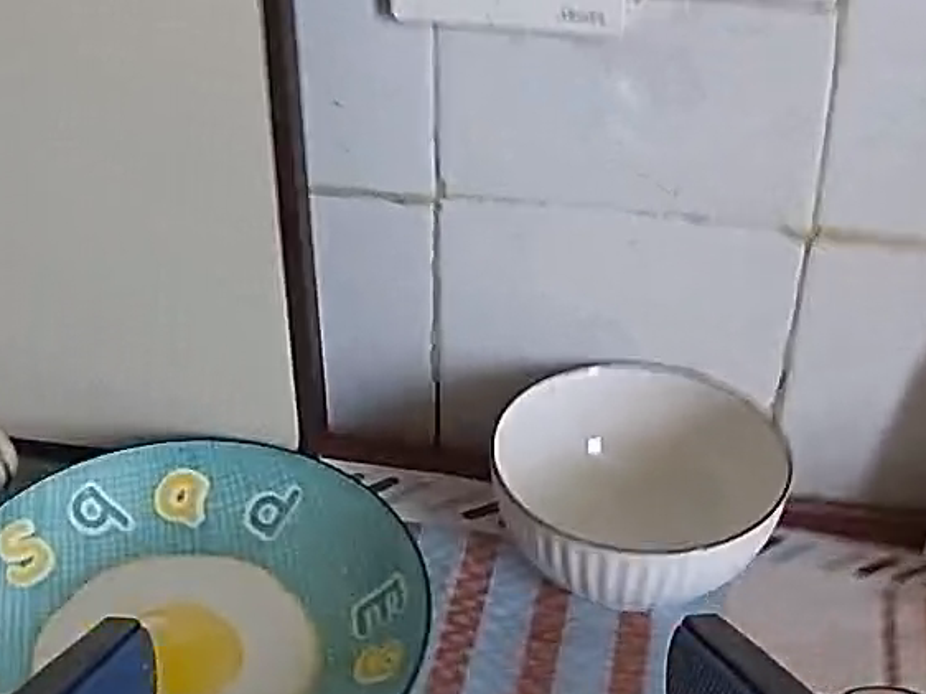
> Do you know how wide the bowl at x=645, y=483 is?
115 millimetres
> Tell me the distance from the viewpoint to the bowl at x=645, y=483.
500 millimetres
